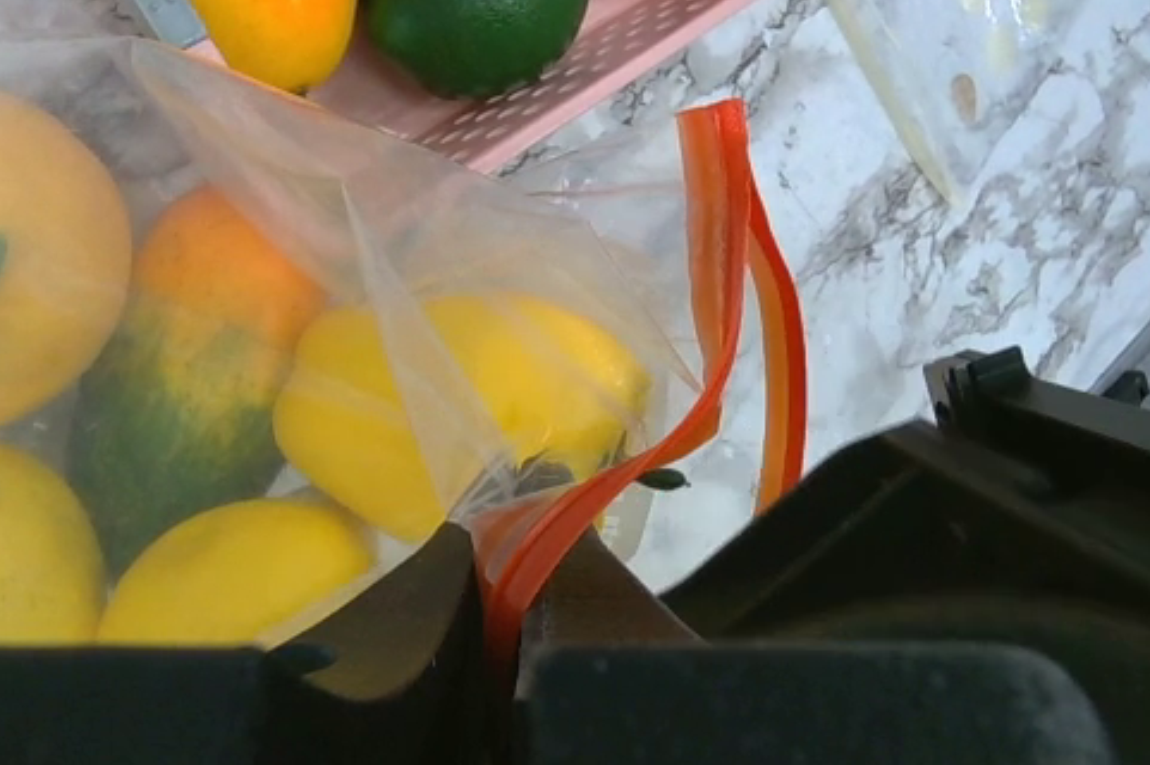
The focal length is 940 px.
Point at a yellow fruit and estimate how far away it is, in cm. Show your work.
Pixel: (228, 574)
Opposite edges: (191, 519), (260, 631)
Size in the image = √((260 − 191)² + (631 − 519)²) = 132 px
Physical size ≈ 3.2 cm
Distance = focal length × physical size ÷ size in the image = 940 × 3.2 ÷ 132 = 22.8 cm
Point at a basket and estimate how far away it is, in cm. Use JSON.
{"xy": [658, 1], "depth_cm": 35.5}
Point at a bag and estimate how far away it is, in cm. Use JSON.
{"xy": [467, 347], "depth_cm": 22.8}
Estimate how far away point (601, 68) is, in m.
0.304
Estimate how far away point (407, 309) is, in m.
0.230
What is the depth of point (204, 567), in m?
0.224
